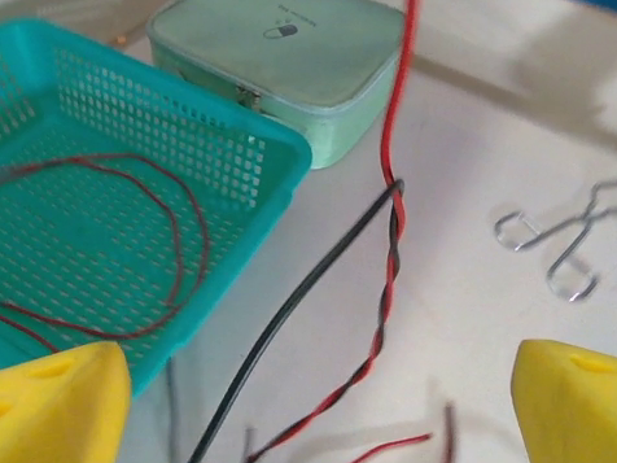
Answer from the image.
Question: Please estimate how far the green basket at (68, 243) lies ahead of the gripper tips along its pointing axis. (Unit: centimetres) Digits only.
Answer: 31.9

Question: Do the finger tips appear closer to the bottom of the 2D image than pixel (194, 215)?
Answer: yes

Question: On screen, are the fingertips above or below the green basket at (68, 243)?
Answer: below

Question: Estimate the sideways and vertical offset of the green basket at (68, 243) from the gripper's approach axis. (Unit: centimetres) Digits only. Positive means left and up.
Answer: (+22.5, -18.1)

